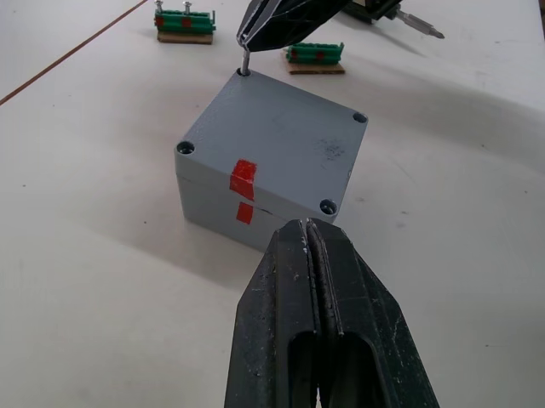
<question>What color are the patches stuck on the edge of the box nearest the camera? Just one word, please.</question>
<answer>Red</answer>
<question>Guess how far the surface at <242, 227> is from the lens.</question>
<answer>roughly 17.2 cm</answer>
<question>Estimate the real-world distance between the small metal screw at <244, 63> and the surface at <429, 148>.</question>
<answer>roughly 16.0 cm</answer>
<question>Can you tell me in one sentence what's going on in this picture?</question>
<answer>A gray box with red marks sits on a white table between two black robot grippers, one of which is holding a metal screw at a corner of the box, with small green holders behind it.</answer>
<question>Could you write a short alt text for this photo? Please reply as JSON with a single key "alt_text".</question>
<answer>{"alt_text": "Black robot grippers around a gray box on a white table, with green holders in the background"}</answer>
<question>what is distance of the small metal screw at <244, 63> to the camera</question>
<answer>roughly 18.4 cm</answer>
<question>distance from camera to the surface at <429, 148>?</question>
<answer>roughly 25.9 cm</answer>
